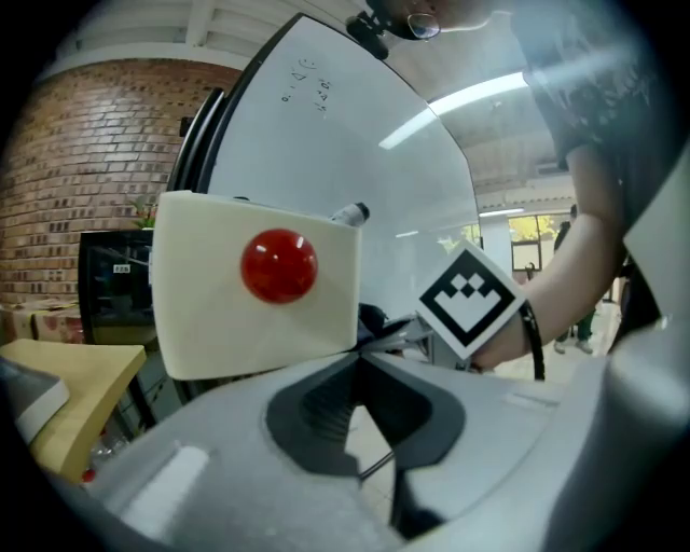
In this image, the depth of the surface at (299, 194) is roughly 240 mm.
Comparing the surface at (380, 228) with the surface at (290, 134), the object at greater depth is the surface at (380, 228).
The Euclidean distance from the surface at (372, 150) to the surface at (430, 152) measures 291 mm.
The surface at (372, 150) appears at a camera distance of 308 mm.
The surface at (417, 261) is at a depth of 422 mm.
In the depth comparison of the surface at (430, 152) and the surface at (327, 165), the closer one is the surface at (327, 165).
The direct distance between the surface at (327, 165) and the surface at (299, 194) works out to 78 mm.
